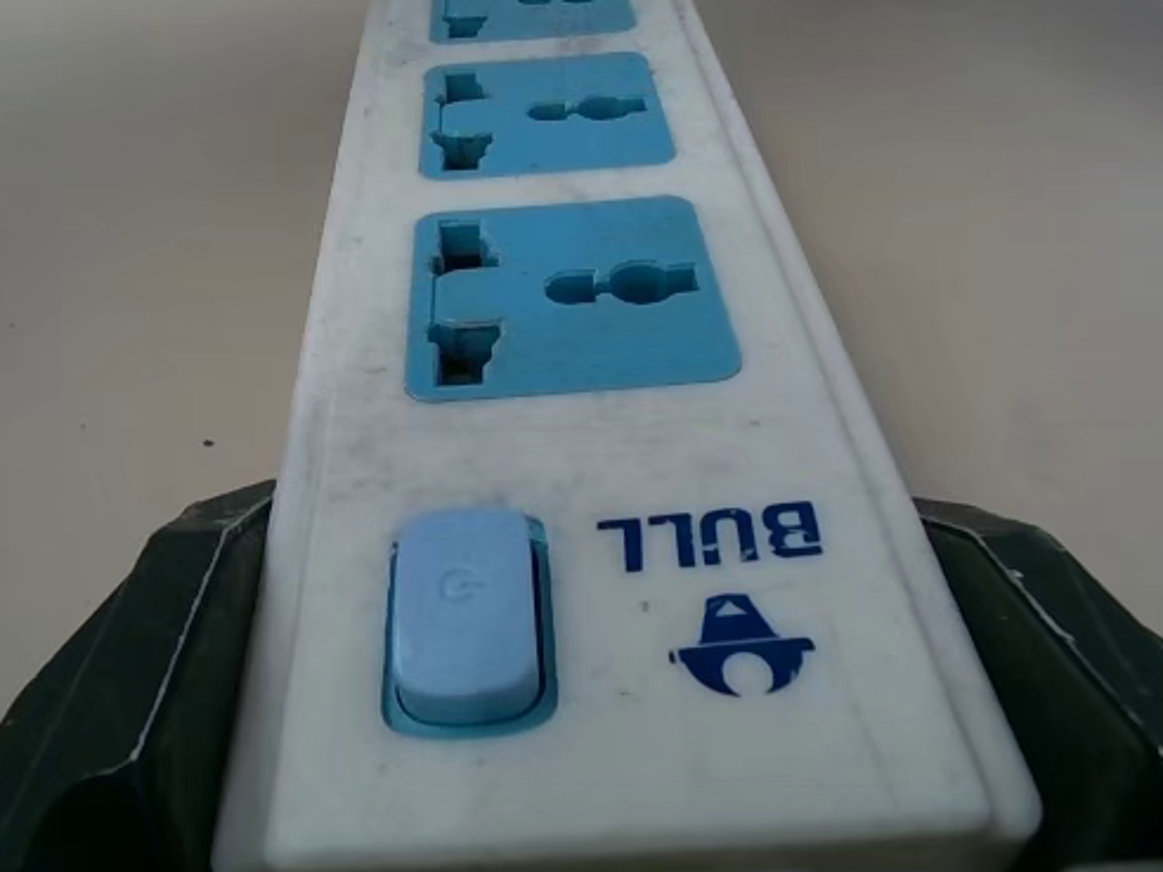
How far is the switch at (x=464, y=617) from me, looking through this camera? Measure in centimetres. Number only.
6.6
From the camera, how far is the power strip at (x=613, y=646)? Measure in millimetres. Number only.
67
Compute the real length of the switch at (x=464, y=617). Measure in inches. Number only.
0.6
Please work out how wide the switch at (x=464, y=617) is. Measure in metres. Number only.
0.010
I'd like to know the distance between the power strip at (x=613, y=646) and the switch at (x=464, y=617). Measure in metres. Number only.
0.011
